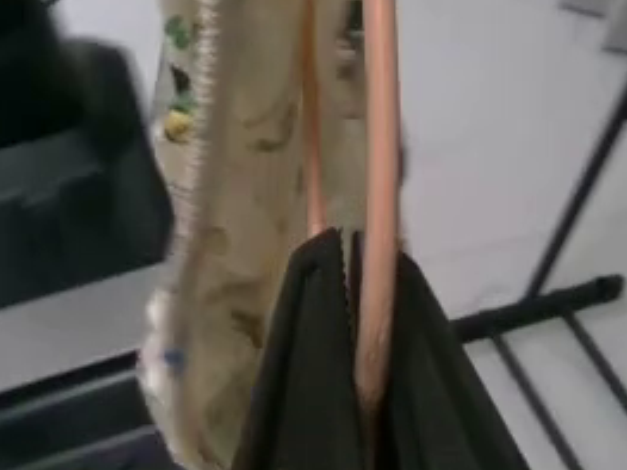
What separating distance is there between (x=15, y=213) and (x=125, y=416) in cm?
14.5

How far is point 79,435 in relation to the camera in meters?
0.392

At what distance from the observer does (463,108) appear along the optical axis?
64.95 inches

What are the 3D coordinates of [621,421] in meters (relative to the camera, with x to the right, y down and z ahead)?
(0.481, 0.293, 1.205)

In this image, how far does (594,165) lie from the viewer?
1041mm

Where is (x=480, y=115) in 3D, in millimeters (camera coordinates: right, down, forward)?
(346, -245, 1638)

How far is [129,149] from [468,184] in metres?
1.101

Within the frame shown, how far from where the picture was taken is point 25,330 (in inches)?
15.81

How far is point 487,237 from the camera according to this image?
1.423m

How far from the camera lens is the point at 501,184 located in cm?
151.3

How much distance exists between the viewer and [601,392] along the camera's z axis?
1235 millimetres

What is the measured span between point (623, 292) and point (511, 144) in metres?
0.387

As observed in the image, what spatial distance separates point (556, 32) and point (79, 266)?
1657mm

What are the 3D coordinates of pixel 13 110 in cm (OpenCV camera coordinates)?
(-18.2, -7.4, 46.3)

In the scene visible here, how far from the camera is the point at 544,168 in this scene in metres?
1.554

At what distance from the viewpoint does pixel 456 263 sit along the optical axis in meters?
1.379

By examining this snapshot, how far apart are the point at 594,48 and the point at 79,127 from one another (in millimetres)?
1591
